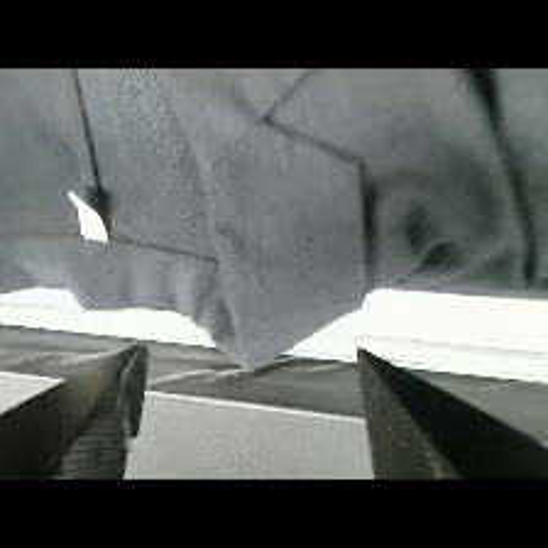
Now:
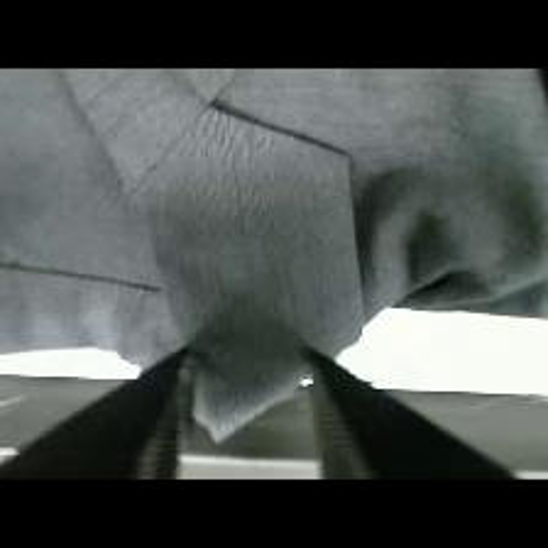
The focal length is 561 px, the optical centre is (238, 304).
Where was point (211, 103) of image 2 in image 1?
[262, 120]
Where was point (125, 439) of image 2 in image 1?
on the gripper
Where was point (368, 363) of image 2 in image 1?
[389, 341]
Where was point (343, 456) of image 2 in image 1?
on the gripper
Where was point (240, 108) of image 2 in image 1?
[280, 123]
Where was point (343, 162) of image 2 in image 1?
[355, 163]
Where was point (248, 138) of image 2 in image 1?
[285, 144]
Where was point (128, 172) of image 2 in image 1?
[201, 168]
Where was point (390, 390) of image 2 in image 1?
[409, 368]
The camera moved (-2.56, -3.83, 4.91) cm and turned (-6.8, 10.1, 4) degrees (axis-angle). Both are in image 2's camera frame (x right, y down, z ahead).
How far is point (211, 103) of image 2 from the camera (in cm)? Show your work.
Match in image 1: (262, 120)
Lens distortion: small
With the camera's turn undone = (262, 120) rotated by (6.8, -10.1, -4) degrees = (145, 43)
Parallax in x = 145 − 211 = -66 px
Pixels from centre = 145 − 238 = -93 px
Depth = (focal length × move right − pixels from centre × move ahead) ÷ parallax = (561 × (-2.56) − (-93) × 4.91) ÷ (-66) = (-1436.16 − (-456.63)) ÷ (-66) = -979.53 ÷ (-66) = 14.8 cm
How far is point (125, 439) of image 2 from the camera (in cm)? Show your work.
Match in image 1: it moves with the camera, so can't triangulate
Depth ≈ 10.5 cm
